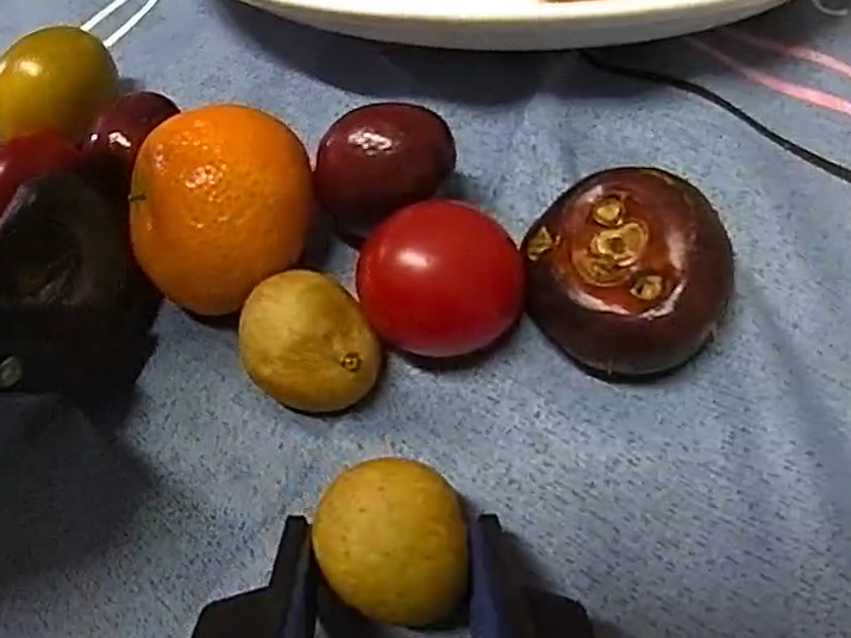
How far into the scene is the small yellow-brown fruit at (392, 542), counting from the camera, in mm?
107 mm

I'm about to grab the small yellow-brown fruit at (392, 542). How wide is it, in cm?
2.4 cm

